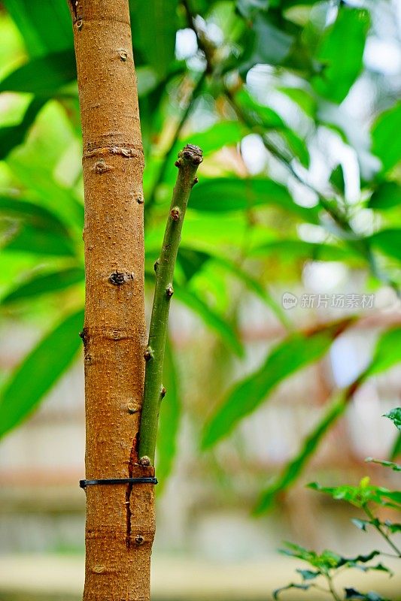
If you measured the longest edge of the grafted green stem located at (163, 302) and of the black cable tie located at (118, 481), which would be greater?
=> The grafted green stem
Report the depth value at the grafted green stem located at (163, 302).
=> 69.8 cm
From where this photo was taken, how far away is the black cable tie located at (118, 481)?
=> 68.8 cm
